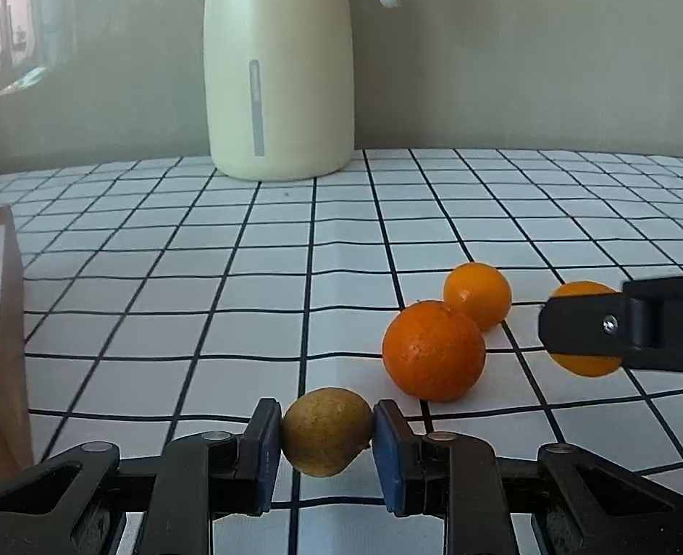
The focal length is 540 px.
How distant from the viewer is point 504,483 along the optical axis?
0.09 meters

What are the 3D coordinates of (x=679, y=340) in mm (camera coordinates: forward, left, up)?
(89, -65, -12)

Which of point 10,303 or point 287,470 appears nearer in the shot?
point 287,470

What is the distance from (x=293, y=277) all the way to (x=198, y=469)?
0.21 metres

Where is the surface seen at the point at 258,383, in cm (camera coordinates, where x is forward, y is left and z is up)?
(21.4, 3.4, -4.3)

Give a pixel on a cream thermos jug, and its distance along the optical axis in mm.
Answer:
[279, 29], 398 mm

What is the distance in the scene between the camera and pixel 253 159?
440mm

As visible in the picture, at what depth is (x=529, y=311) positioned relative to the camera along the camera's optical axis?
26.2 cm

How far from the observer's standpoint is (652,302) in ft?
0.32

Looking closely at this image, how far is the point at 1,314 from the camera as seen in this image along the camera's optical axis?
18.0 cm

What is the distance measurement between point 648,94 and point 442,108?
0.26m

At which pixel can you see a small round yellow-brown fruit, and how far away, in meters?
(327, 431), 0.132 meters

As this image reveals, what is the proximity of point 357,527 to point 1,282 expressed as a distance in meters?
0.17

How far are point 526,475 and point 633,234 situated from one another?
318mm

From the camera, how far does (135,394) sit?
0.677ft

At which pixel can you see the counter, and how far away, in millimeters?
(582, 217), 375 millimeters

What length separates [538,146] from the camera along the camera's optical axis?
0.58 meters

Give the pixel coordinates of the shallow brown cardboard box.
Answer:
[11, 362]

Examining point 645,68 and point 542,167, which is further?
point 645,68

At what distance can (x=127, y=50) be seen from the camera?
525 millimetres
